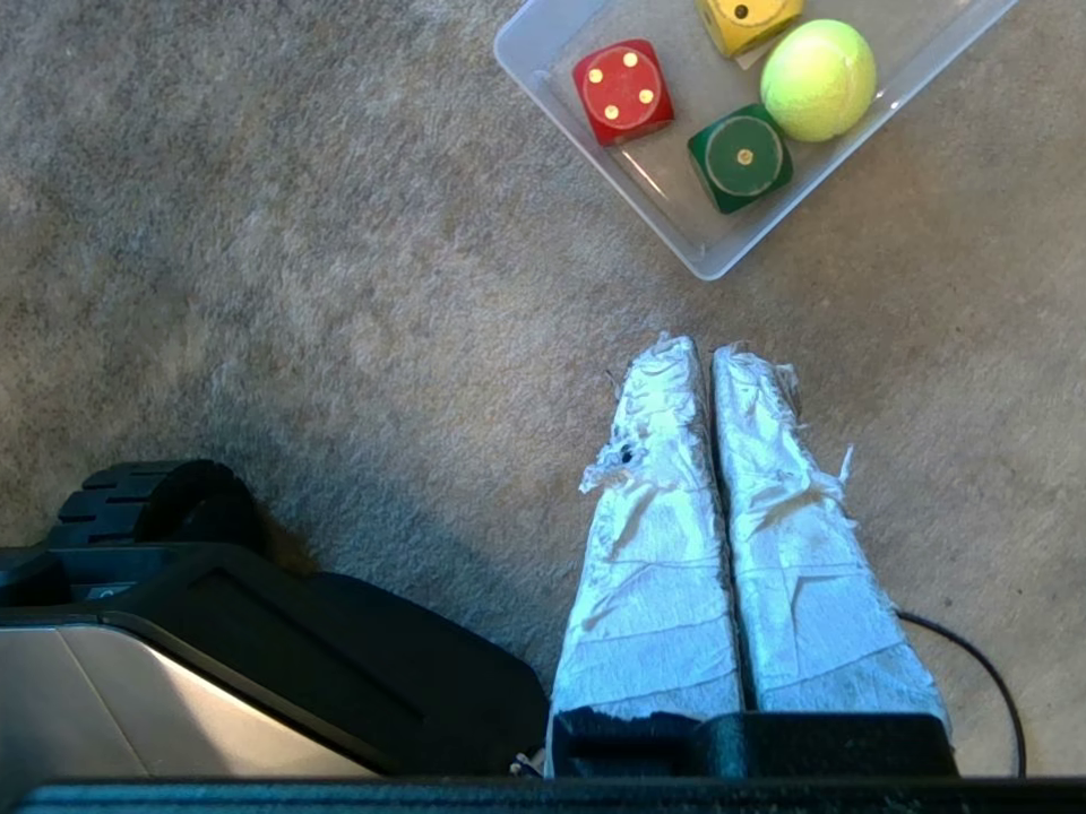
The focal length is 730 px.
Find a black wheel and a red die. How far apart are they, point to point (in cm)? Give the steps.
Black wheel: pixel (160, 502), depth ≈ 43.8 cm
Red die: pixel (622, 89), depth ≈ 41.5 cm
Difference across the image ≈ 36.9 cm
Depth difference = 43.8 - 41.5 = 2.3 cm
Distance = √(difference across the image² + depth difference²) = √(36.9² + 2.3²) = 37.0 cm
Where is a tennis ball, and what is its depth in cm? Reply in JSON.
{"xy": [819, 78], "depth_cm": 40.2}
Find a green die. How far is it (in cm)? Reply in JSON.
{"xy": [741, 158], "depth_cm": 42.1}
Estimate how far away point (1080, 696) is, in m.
0.562
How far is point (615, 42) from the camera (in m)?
0.452
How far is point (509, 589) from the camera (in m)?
0.547
